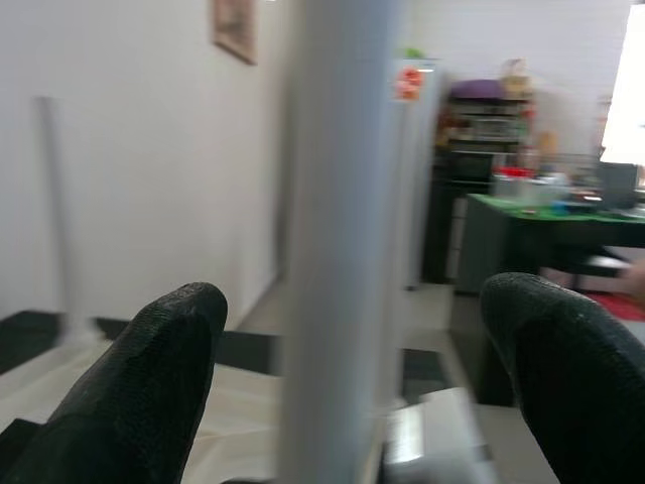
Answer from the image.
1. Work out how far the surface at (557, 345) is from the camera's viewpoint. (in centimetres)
Estimated at 7.2 cm.
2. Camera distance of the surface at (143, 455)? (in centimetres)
Approximately 6.3 cm.
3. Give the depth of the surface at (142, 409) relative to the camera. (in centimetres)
Its depth is about 6.3 cm.
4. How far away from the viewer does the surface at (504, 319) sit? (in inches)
Its depth is about 3.4 in.
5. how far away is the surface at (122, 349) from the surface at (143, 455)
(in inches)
They're about 0.7 in apart.
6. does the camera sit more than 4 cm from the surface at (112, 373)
yep
